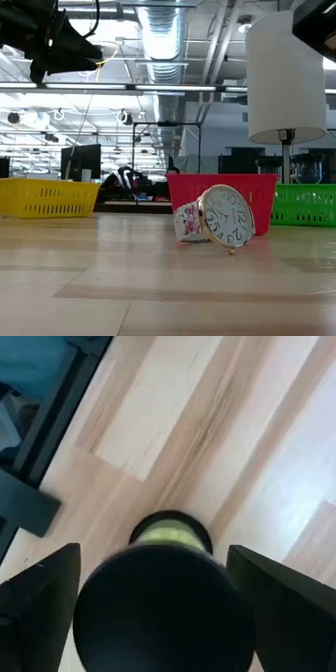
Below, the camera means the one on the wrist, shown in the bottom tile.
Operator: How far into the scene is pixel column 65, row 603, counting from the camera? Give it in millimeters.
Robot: 83 millimeters
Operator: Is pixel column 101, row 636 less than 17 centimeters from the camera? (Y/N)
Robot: Y
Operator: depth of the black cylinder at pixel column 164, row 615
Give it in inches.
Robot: 2.8 inches
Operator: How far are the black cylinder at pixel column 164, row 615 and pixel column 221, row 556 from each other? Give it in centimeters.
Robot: 10.5 centimeters
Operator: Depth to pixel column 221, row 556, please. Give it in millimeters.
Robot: 173 millimeters
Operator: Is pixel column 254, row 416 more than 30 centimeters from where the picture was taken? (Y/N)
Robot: N
